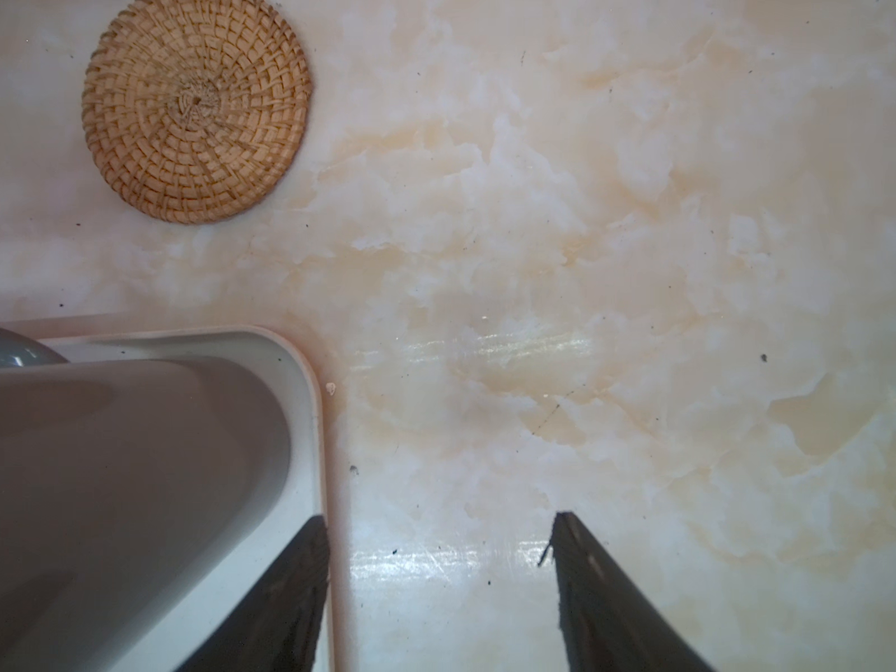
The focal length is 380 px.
* **fingertips → the rattan coaster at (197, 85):** 20.5 cm
